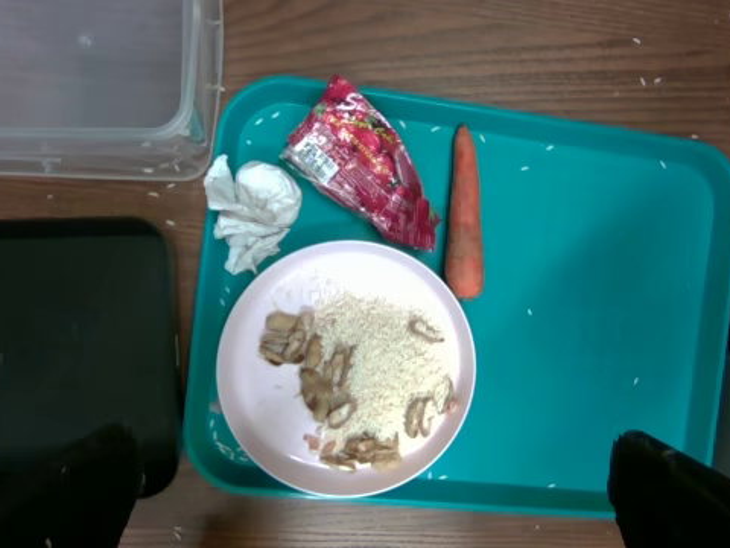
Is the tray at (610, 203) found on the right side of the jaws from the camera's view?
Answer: yes
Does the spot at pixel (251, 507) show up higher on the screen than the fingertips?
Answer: no
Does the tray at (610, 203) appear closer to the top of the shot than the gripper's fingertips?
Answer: yes
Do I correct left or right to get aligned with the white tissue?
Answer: left
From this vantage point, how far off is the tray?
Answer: 39.4 cm
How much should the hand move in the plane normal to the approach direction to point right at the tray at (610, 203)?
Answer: right by 18.7 cm, down by 4.9 cm
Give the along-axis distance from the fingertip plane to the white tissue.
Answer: 25.0 cm
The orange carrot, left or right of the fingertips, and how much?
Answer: right by 6.3 cm
